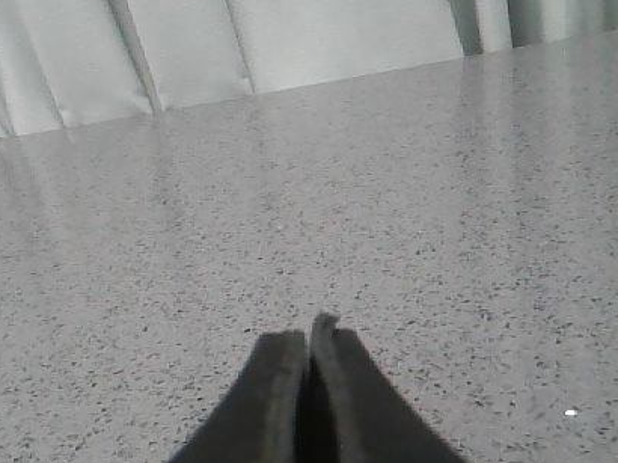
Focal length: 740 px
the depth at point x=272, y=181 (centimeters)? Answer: 46.5 centimeters
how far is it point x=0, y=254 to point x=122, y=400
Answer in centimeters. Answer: 20.2 centimeters
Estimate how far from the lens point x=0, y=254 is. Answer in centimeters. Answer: 43.8 centimeters
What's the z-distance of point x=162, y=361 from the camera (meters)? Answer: 0.298 meters
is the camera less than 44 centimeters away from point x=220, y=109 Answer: No
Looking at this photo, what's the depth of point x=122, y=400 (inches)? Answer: 11.0 inches
